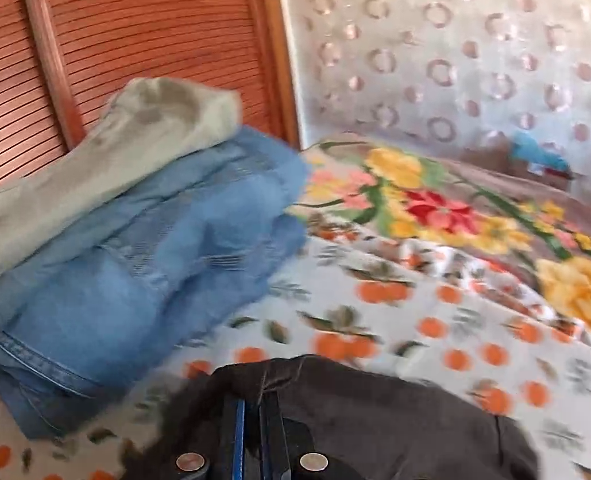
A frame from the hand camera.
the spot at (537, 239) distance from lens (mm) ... 771
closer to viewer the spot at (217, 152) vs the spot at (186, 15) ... spot at (217, 152)
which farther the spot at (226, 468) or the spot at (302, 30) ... spot at (302, 30)
